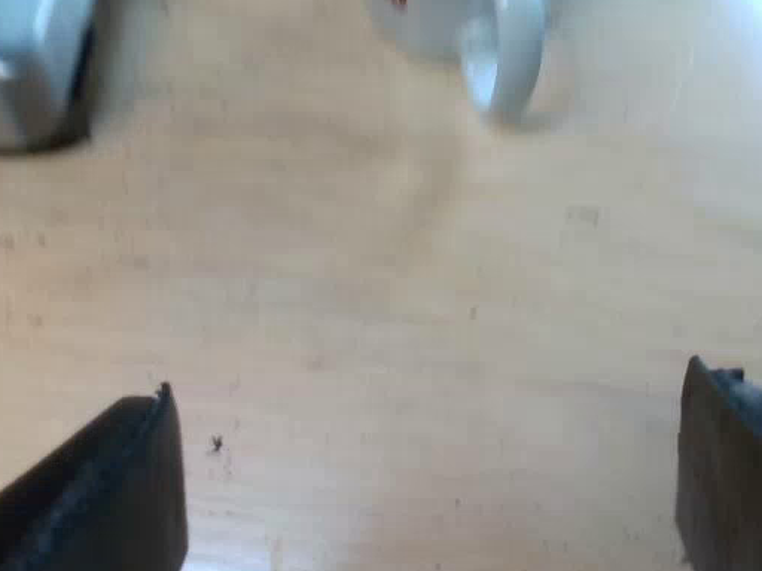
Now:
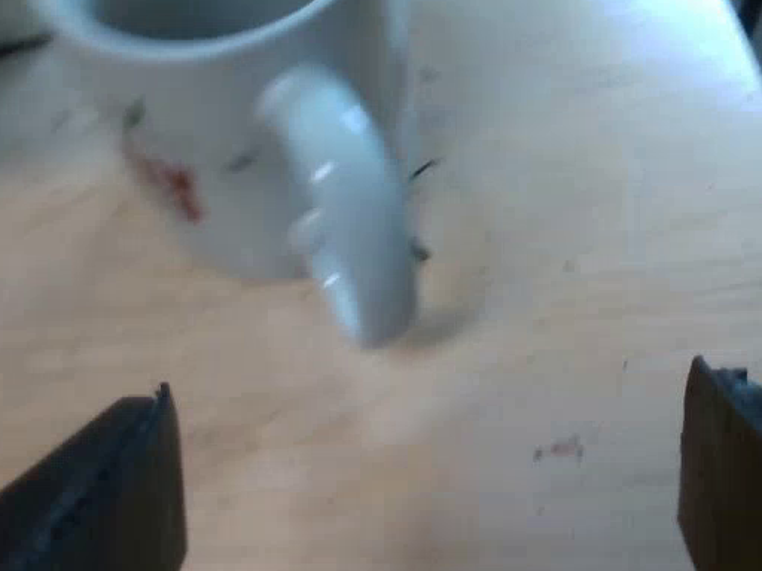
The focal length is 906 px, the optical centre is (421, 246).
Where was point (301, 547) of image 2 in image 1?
[413, 224]
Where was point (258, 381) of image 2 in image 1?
[407, 123]
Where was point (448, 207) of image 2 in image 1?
[559, 51]
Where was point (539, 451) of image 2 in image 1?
[570, 213]
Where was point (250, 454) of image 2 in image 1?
[393, 164]
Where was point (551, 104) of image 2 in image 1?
[649, 2]
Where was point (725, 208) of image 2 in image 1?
[740, 106]
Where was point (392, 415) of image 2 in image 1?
[486, 168]
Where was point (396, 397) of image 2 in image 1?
[492, 158]
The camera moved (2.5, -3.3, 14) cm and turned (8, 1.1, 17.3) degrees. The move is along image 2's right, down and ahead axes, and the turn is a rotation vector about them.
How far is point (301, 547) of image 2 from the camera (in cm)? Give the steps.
Match in image 1: (413, 224)
Lens distortion: small
Without the rotation = (413, 224) rotated by (-8, -1.1, -17.3) degrees = (409, 355)
Parallax in y = 355 - 547 = -192 px
Pixels from centre = 355 - 246 = 109 px
Depth = (focal length * move down - pixels from centre * move ahead) / parallax = (906 * (-3.3) - 109 * 14) / (-192) = (-2989.8 - 1526) / (-192) = -4515.8 / (-192) = 23.5 cm
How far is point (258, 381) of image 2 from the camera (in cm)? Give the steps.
Match in image 1: (407, 123)
Lens distortion: small
Without the rotation = (407, 123) rotated by (-8, -1.1, -17.3) degrees = (373, 261)
Parallax in y = 261 - 381 = -120 px
Pixels from centre = 261 - 246 = 15 px
Depth = (focal length * move down - pixels from centre * move ahead) / parallax = (906 * (-3.3) - 15 * 14) / (-120) = (-2989.8 - 210) / (-120) = -3199.8 / (-120) = 26.7 cm
